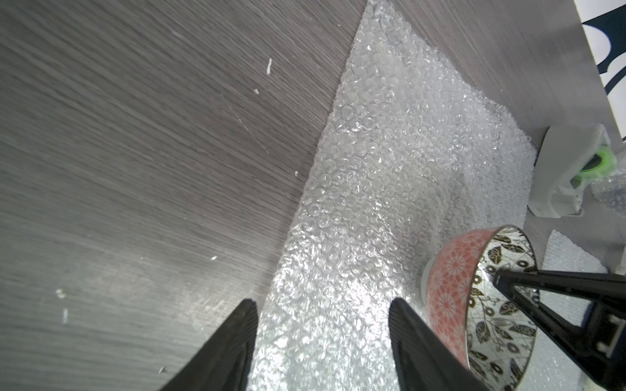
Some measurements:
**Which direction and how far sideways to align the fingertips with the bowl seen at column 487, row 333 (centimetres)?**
16.2 centimetres to the right

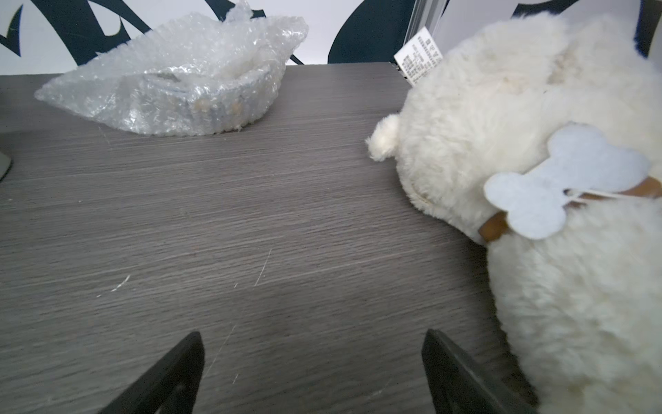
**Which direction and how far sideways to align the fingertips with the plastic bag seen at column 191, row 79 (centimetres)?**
10.9 centimetres to the left

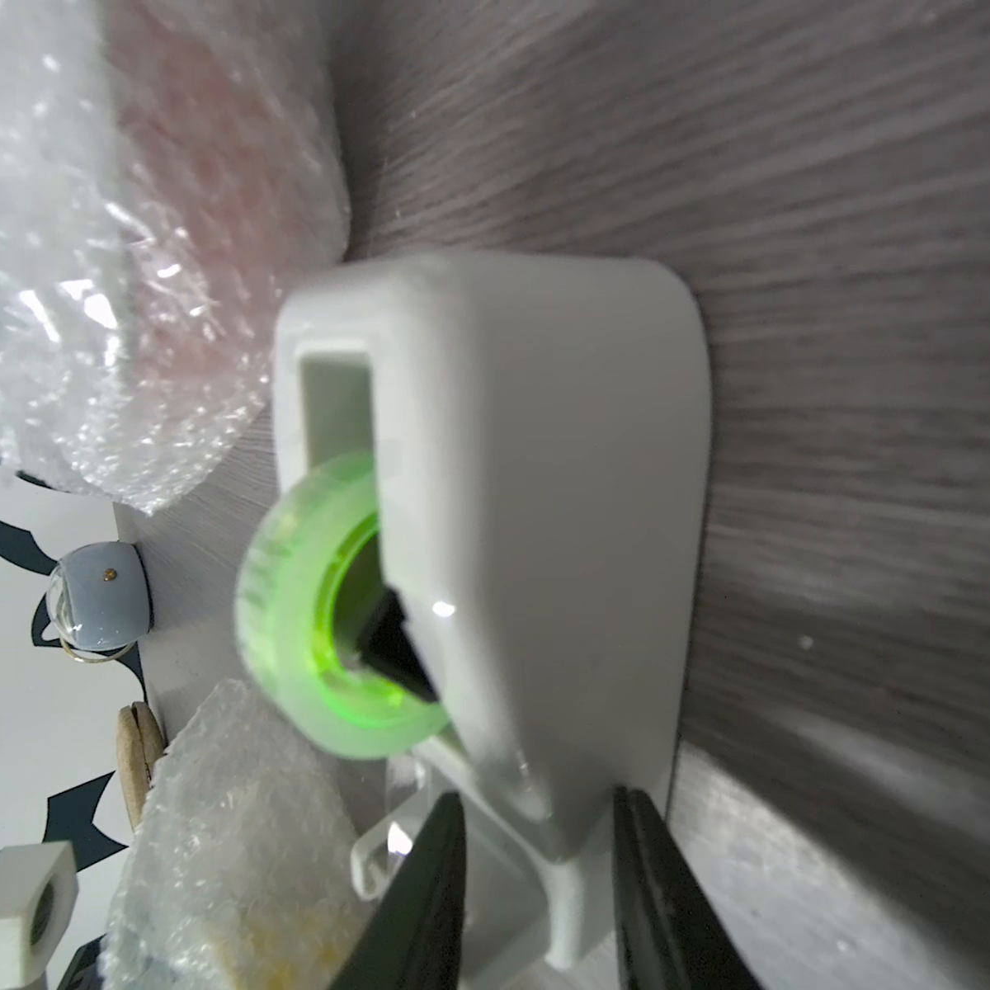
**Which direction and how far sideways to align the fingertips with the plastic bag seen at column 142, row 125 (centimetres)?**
7.4 centimetres to the left

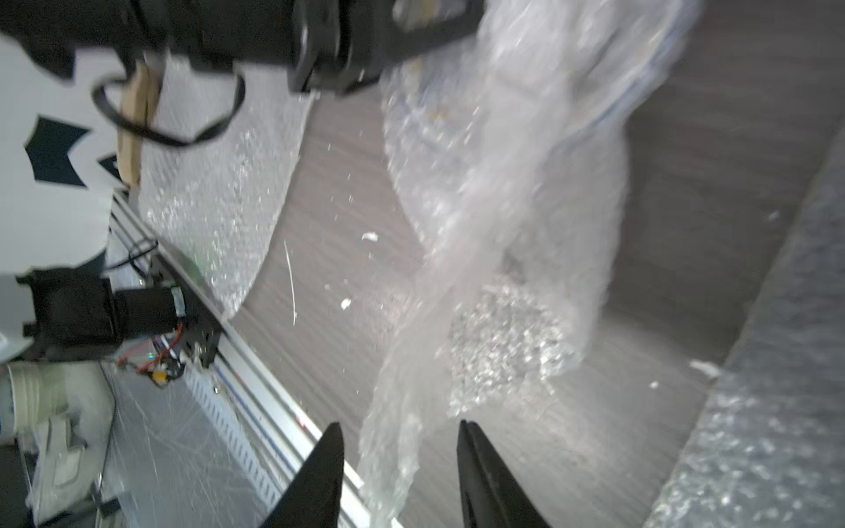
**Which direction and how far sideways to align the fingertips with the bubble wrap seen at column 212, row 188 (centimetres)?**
24.7 centimetres to the left

